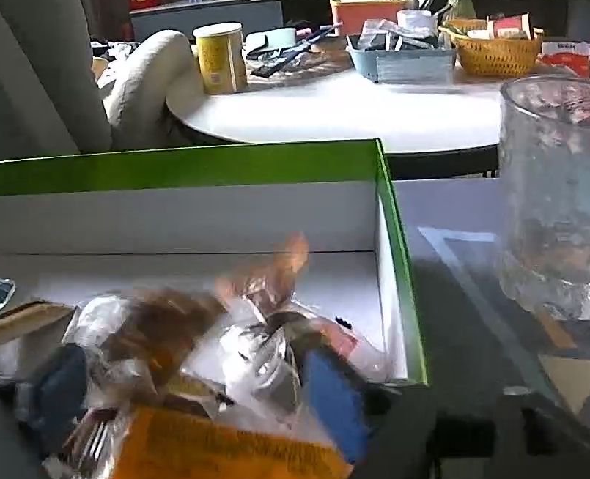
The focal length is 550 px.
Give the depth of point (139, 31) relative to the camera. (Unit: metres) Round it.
Roughly 2.27 m

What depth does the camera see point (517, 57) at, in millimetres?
Roughly 901 mm

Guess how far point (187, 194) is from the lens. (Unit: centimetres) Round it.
Roughly 30 cm

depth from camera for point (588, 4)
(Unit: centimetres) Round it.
Roughly 217 cm

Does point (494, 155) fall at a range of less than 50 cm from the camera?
No

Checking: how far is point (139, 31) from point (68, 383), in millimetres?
Roughly 2457 mm

